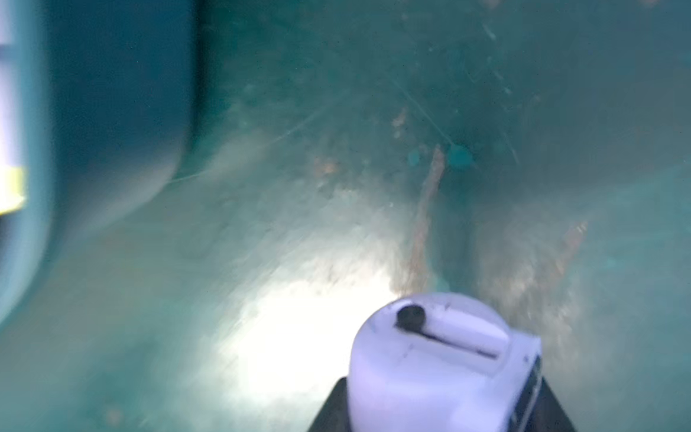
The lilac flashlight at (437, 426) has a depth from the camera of 7.3 cm.
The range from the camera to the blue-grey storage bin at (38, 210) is 8.8 cm.
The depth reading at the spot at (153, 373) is 17.5 cm.
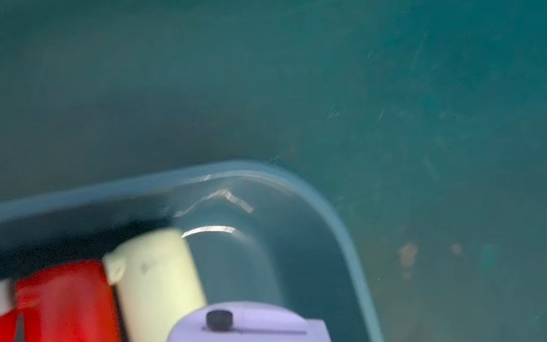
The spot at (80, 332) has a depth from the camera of 13.8 cm.
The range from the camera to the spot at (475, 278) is 26.0 cm.
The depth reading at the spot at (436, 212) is 25.9 cm.
